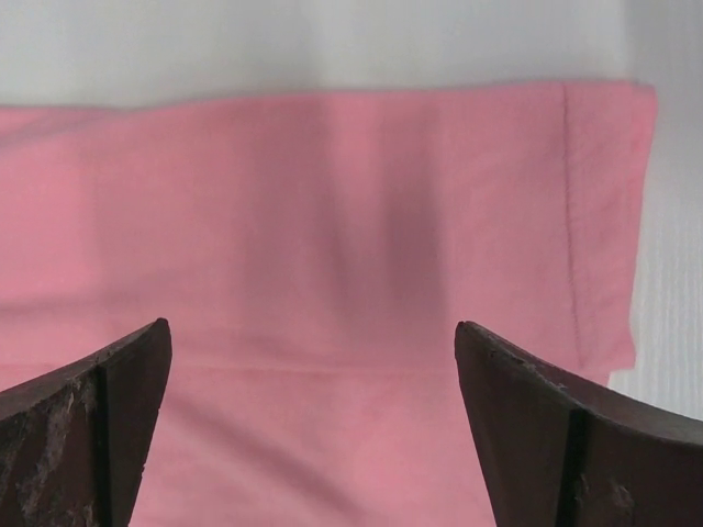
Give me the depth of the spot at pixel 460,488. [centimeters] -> 22 cm.
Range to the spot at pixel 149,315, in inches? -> 9 in.
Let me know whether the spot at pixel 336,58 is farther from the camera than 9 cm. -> Yes.
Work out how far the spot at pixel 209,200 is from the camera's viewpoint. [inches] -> 8 in.
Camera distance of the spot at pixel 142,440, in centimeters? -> 12 cm.
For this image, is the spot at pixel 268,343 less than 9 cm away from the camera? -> No.
